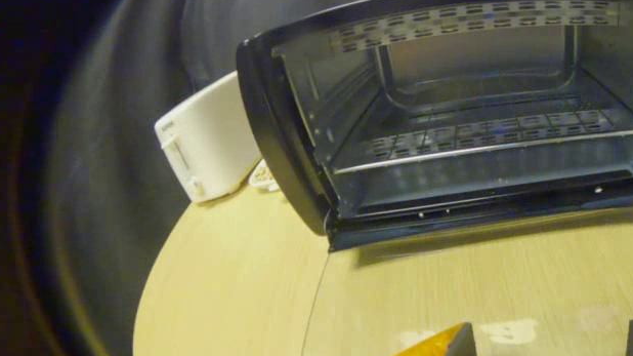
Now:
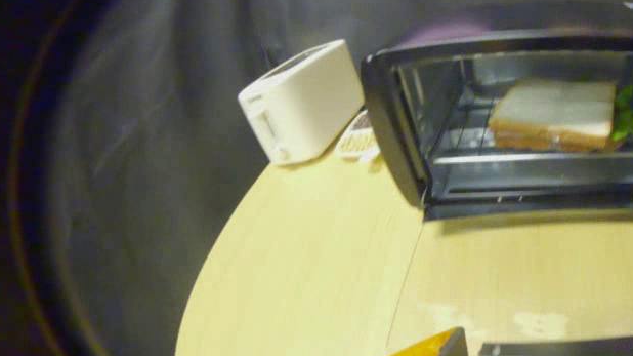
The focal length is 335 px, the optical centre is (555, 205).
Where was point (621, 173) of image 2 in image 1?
[572, 166]
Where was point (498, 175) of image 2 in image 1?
[420, 186]
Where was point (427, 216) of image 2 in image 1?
[334, 245]
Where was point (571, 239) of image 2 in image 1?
[519, 256]
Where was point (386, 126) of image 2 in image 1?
[264, 122]
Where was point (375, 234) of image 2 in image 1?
[285, 272]
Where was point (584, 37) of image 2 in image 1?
out of view
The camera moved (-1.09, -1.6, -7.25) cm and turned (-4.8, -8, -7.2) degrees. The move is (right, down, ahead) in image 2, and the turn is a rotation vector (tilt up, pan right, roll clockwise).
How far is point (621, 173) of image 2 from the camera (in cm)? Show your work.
In image 1: (572, 166)
Lens distortion: too large to triangulate
Depth by eye ≈ 31.8 cm
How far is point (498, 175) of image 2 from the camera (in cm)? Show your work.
In image 1: (420, 186)
Lens distortion: too large to triangulate
Depth by eye ≈ 31.2 cm
